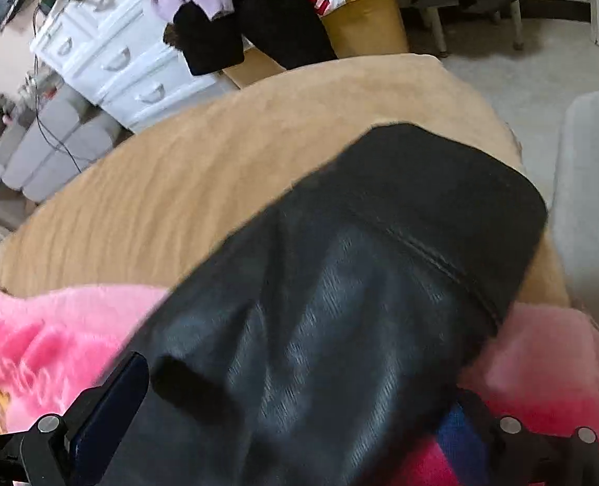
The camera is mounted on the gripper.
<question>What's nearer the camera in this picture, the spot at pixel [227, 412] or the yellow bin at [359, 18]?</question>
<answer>the spot at pixel [227, 412]</answer>
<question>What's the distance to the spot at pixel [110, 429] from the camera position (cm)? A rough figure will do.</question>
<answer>Looks like 7 cm.</answer>
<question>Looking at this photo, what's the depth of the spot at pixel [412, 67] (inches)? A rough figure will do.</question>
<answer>7 in.</answer>
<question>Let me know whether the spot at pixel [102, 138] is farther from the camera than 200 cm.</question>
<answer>Nope.</answer>
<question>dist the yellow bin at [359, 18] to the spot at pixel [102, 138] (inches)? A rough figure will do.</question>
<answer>Approximately 43 in.</answer>
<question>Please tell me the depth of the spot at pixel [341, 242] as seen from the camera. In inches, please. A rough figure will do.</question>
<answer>Around 4 in.</answer>
